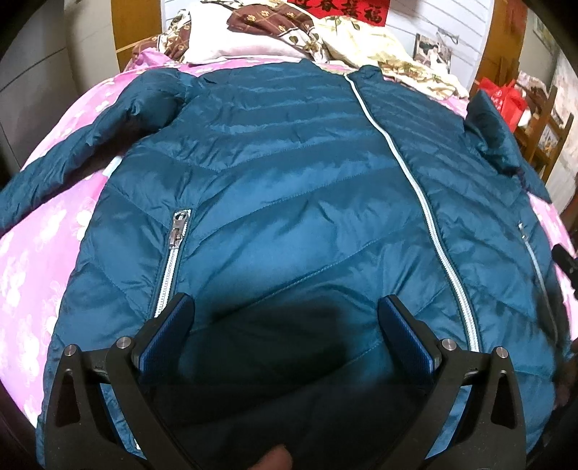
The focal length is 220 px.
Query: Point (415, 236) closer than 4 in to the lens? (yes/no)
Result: No.
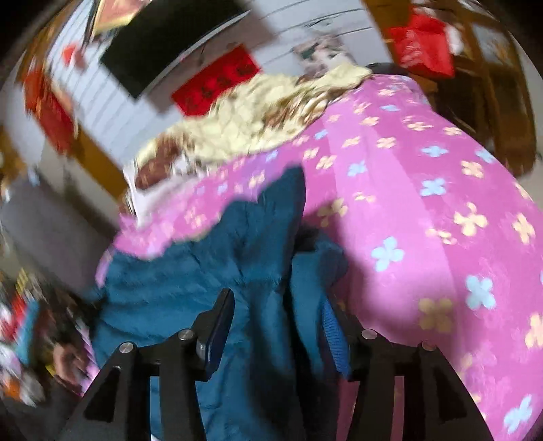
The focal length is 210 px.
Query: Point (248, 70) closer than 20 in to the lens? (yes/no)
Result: No.
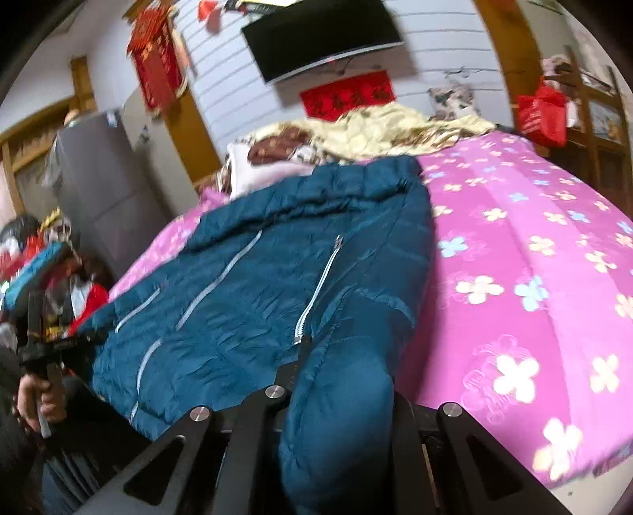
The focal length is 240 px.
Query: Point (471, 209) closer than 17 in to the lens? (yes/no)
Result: Yes.
